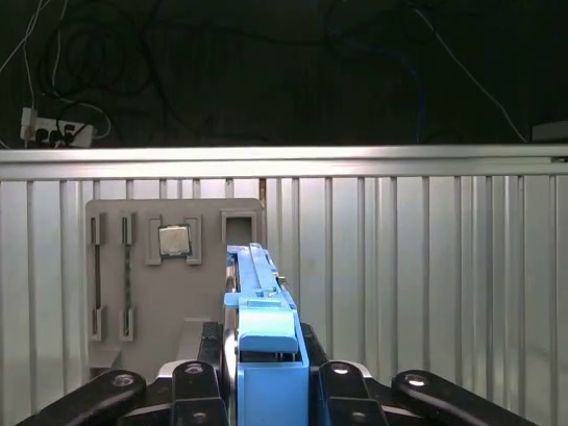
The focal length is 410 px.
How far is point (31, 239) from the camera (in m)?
0.495
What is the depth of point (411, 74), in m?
1.350
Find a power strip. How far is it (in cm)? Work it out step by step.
Location: (39, 129)
Endpoints: (21, 122), (91, 142)
Span in pixels = √((91 - 21)² + (142 - 122)²) = 73 px
True span ≈ 22.5 cm
Depth = focal length × true span / span in pixels = 410 × 22.5 / 73 = 126.4 cm
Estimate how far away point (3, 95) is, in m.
1.321
